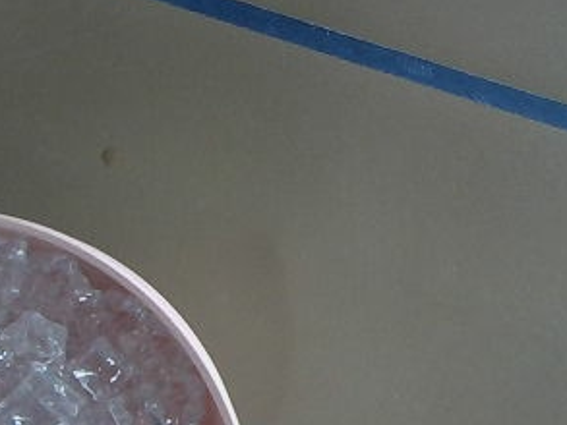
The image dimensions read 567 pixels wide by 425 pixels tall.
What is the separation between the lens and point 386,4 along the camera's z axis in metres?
0.362

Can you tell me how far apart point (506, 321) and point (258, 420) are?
4.32 inches

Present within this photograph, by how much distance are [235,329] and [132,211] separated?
64mm

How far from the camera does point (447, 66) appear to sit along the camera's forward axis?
1.188 ft

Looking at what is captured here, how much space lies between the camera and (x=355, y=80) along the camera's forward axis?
36.5 centimetres

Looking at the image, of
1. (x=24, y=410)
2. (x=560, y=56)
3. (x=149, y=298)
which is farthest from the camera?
(x=560, y=56)

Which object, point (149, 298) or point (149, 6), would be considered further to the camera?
point (149, 6)

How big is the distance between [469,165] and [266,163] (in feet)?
0.275

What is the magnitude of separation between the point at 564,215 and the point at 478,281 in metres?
0.044

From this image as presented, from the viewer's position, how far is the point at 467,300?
14.54 inches

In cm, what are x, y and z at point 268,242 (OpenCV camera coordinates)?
(-0.6, 1.2, 37.2)

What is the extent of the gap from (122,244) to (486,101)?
0.161m

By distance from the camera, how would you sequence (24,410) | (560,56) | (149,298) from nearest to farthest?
(149,298)
(24,410)
(560,56)

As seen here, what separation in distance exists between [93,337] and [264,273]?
0.241 ft

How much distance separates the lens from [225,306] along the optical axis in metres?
0.375

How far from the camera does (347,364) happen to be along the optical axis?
37.4cm

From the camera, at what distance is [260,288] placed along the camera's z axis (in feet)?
1.227

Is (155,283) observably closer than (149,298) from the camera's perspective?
No

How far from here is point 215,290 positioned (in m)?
0.375

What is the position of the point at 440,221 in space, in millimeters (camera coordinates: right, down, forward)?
(65, 4, 367)

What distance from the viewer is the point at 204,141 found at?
14.59 inches

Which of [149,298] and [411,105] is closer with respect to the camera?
[149,298]

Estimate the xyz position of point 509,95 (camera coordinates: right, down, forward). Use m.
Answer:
(0.093, -0.048, 0.361)
